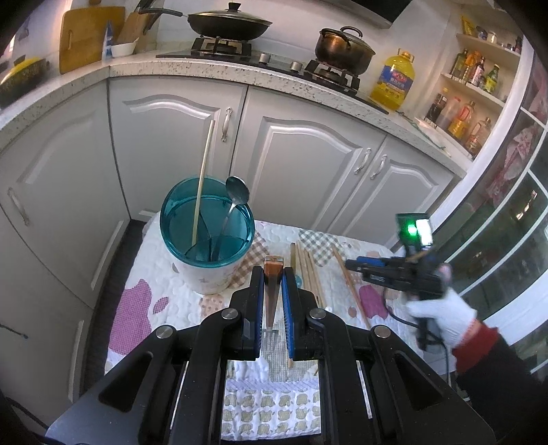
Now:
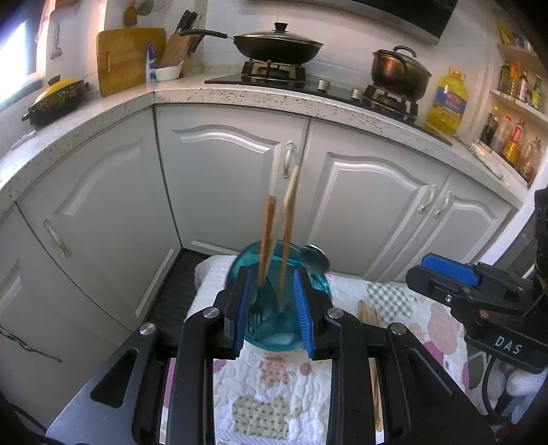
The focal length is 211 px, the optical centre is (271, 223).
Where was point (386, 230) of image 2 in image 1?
[322, 191]
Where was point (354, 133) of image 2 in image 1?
[288, 99]
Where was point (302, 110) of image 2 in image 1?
[240, 79]
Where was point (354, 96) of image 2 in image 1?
[293, 68]
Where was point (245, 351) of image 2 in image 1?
[185, 289]
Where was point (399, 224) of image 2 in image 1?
[336, 185]
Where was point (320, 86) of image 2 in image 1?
[261, 59]
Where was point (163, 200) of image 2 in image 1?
[112, 171]
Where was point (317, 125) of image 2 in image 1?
[254, 92]
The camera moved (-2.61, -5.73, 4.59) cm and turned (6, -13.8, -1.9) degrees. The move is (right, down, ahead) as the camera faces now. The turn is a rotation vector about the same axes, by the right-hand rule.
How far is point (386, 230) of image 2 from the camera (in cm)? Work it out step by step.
Match in image 1: (322, 191)
Lens distortion: too large to triangulate
Estimated depth ≈ 64.2 cm
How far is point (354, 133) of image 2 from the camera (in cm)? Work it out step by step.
Match in image 1: (288, 99)
Lens distortion: too large to triangulate
Estimated depth ≈ 45.7 cm
